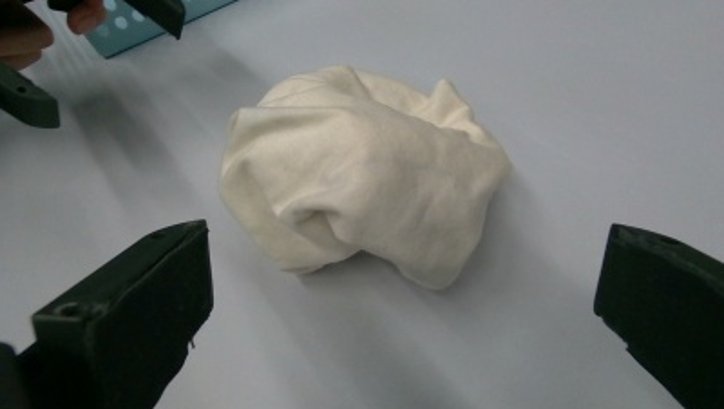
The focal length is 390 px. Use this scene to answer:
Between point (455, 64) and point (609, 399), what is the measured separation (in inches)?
8.40

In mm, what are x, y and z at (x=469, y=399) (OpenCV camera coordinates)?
(40, 72, 144)

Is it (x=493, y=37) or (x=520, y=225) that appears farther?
(x=493, y=37)

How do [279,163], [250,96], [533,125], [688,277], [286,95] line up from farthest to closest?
[250,96]
[533,125]
[286,95]
[279,163]
[688,277]

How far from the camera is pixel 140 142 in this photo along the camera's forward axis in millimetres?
263

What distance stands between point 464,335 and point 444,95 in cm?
12.3

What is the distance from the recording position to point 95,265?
0.205m

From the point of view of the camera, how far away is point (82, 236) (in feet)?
0.716

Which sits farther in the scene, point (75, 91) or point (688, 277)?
point (75, 91)

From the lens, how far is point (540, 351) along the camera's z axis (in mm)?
151

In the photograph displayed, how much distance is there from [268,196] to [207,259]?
0.066m

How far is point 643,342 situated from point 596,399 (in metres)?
0.078

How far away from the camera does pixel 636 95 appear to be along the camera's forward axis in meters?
0.230

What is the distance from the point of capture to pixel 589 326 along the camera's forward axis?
6.07 inches

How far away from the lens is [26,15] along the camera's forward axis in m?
0.247

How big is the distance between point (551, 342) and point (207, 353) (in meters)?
0.141

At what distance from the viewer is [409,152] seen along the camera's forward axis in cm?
14.3

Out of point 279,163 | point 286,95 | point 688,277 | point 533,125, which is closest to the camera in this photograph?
point 688,277

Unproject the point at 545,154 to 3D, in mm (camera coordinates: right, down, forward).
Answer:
(99, -27, 211)

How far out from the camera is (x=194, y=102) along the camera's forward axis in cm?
28.3

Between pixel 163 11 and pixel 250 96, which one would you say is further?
pixel 250 96

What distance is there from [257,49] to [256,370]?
25.0cm

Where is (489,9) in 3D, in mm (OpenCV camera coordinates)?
(101, -154, 309)
